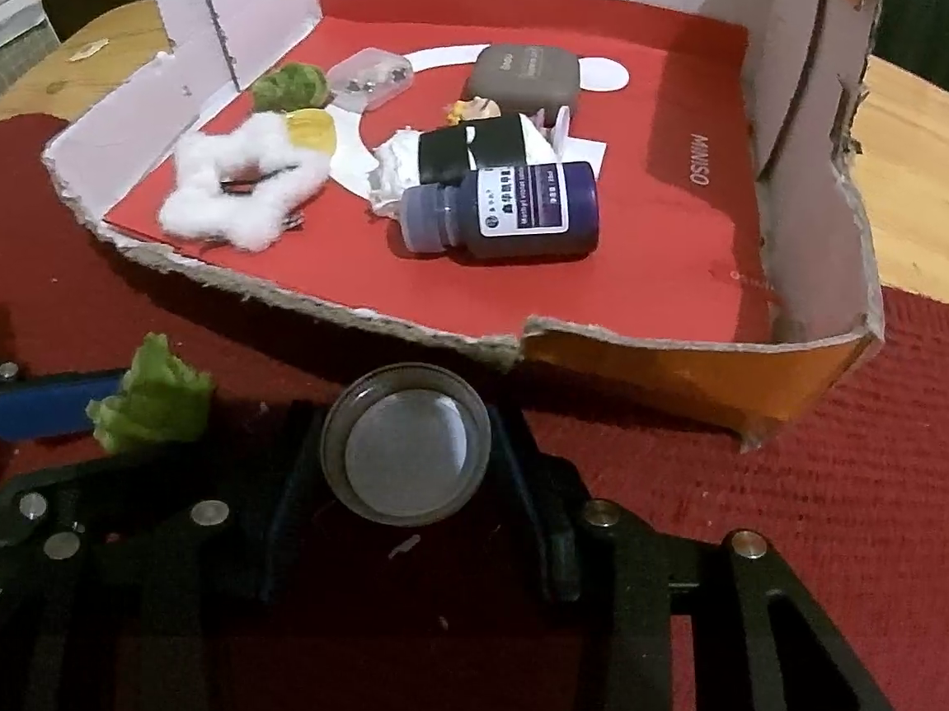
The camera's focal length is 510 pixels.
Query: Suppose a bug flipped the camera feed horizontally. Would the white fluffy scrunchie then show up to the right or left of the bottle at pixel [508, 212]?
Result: Right
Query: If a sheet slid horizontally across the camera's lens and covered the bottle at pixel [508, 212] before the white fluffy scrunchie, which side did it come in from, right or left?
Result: Right
